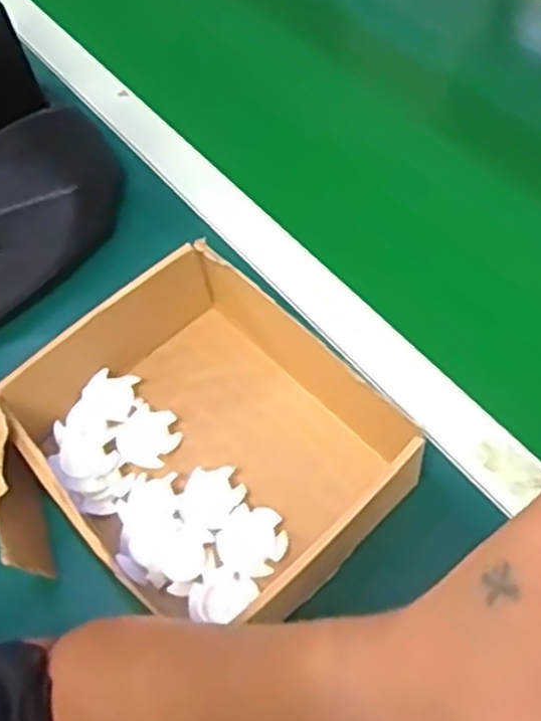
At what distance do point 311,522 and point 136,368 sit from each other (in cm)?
17.2

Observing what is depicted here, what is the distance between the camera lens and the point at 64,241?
2.002 feet

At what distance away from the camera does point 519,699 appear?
169 millimetres

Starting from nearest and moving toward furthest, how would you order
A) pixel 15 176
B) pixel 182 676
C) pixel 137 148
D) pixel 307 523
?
pixel 182 676 → pixel 307 523 → pixel 15 176 → pixel 137 148

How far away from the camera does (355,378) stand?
0.475 meters

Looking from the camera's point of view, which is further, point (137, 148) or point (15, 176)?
point (137, 148)

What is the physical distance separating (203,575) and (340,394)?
13.3cm

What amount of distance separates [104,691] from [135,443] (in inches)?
8.23

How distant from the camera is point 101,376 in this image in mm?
549

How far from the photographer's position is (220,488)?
1.660 feet

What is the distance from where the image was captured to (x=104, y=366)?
549mm

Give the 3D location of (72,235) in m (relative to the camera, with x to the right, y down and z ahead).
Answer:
(-0.158, -0.100, 0.613)

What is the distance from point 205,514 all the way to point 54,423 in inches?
4.98

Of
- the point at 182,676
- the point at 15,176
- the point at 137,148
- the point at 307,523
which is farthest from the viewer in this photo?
the point at 137,148

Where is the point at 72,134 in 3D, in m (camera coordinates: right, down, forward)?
(-0.164, -0.187, 0.624)

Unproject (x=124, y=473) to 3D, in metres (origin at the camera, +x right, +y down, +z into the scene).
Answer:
(-0.095, 0.071, 0.523)

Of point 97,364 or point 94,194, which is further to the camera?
point 94,194

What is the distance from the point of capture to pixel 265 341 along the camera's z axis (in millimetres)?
507

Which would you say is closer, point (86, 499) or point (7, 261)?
point (86, 499)

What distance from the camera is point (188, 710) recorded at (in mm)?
294

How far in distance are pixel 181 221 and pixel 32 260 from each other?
14.2cm

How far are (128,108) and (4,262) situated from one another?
0.717ft

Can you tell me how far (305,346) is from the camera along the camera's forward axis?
49.2cm
